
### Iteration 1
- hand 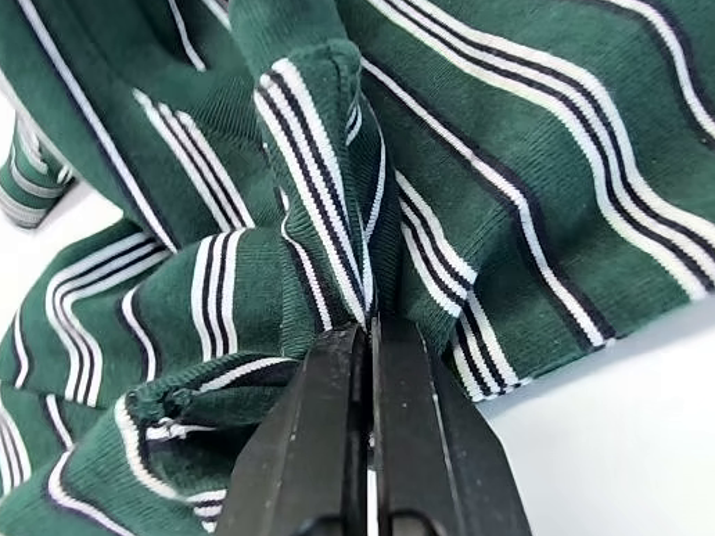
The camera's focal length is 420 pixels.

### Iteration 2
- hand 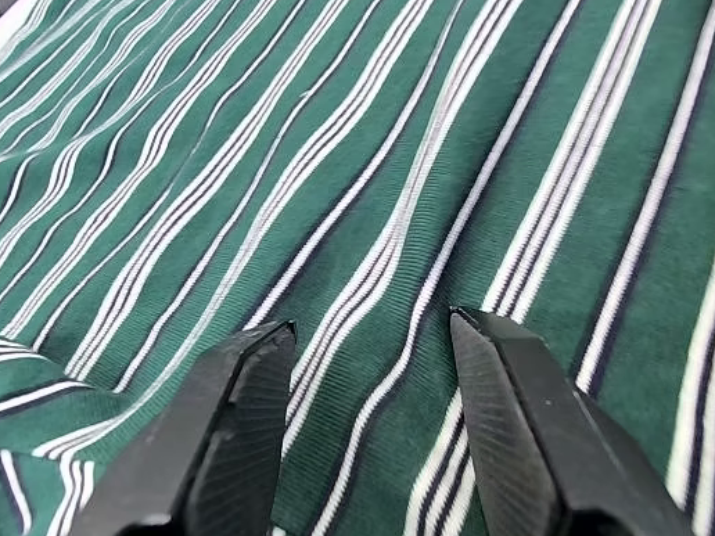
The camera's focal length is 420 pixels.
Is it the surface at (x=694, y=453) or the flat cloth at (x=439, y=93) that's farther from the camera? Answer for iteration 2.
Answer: The flat cloth at (x=439, y=93).

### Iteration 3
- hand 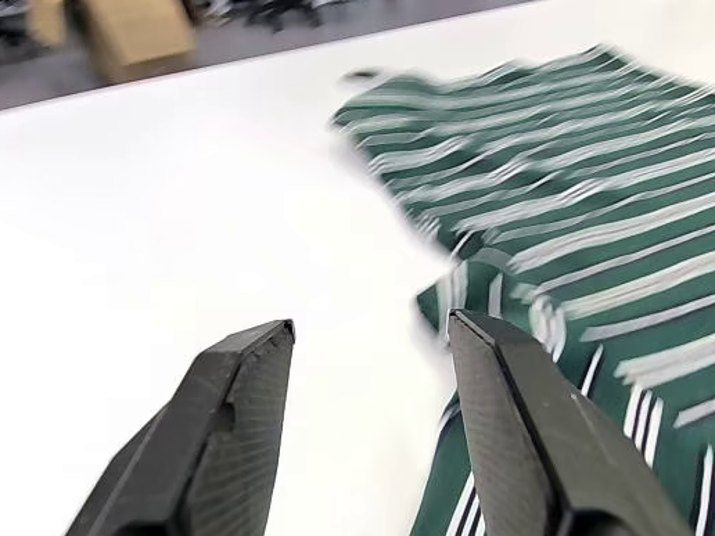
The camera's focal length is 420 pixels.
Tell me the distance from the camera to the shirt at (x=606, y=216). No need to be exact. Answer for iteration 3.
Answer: 265 mm.
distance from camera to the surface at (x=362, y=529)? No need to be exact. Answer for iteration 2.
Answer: 82 mm.
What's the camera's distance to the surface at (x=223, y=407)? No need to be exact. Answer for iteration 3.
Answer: 63 mm.
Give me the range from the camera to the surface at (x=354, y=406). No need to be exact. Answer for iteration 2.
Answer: 97 mm.
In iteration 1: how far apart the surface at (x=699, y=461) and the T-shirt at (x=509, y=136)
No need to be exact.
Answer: 80 mm.
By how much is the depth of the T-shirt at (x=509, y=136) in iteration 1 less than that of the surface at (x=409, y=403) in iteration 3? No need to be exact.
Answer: 67 mm.
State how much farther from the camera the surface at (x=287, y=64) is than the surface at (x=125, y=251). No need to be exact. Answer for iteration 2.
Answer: 39 mm.
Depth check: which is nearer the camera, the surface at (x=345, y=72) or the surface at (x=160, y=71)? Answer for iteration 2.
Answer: The surface at (x=345, y=72).
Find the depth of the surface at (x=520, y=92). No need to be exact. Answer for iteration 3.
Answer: 415 mm.
